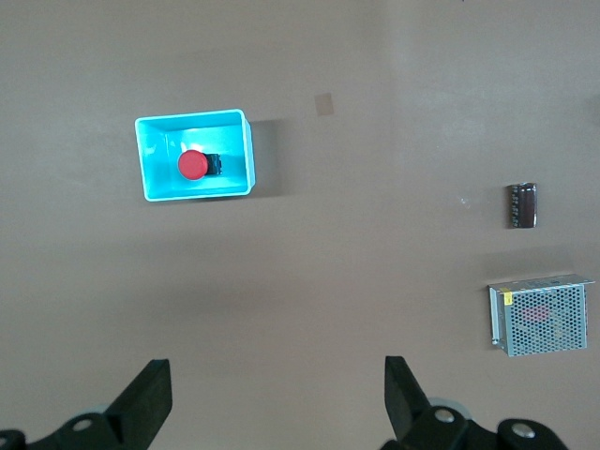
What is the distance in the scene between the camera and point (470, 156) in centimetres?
51.5

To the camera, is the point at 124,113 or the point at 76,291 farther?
the point at 76,291

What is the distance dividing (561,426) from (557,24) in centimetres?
59.6

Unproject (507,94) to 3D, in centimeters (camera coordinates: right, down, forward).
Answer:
(28.4, -18.7, 49.9)

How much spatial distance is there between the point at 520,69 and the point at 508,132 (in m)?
0.084

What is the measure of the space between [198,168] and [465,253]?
398 mm

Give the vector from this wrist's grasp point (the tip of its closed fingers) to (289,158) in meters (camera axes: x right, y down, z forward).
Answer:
(-0.010, -0.165, 0.367)

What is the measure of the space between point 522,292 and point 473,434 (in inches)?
18.87

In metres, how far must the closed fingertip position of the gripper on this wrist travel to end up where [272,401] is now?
0.487

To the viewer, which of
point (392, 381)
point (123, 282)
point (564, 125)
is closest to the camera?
point (392, 381)

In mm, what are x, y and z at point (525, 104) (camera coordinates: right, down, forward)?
(309, -173, 500)

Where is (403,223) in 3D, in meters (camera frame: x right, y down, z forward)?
(0.148, -0.008, 0.536)

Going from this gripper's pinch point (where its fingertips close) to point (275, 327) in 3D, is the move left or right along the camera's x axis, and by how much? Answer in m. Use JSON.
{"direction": "left", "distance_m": 0.034}

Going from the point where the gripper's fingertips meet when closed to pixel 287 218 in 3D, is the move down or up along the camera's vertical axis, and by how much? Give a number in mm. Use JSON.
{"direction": "up", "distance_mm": 77}

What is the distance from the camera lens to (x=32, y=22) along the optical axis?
0.523 m

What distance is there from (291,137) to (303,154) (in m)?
0.030

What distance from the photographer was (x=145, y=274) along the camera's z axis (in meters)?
0.574

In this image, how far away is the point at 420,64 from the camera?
1.640 ft

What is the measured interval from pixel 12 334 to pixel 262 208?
0.478 m

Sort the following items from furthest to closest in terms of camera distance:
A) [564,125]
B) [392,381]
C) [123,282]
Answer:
[123,282]
[564,125]
[392,381]

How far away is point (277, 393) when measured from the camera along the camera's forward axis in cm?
59.3

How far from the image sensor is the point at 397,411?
13.1 centimetres

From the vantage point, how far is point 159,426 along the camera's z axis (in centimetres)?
14.0

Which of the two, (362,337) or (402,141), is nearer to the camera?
(402,141)

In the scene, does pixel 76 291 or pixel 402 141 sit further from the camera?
pixel 76 291

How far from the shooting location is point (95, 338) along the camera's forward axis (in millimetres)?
597

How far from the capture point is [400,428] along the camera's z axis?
4.84 inches
